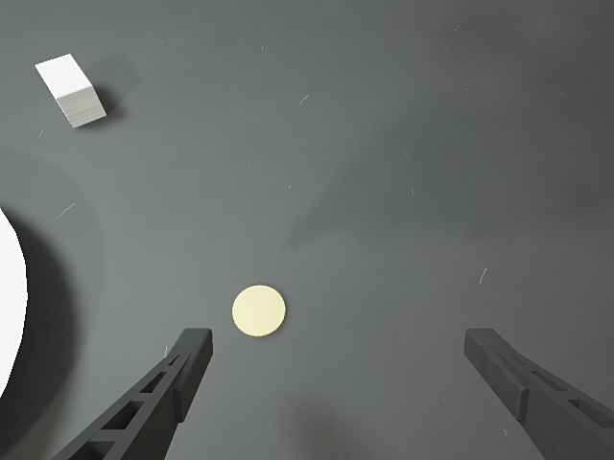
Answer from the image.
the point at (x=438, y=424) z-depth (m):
0.173
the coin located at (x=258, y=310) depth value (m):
0.191
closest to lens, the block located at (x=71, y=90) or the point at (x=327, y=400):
point at (x=327, y=400)
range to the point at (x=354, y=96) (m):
0.278
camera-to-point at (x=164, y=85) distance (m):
0.269
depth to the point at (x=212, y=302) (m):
0.193
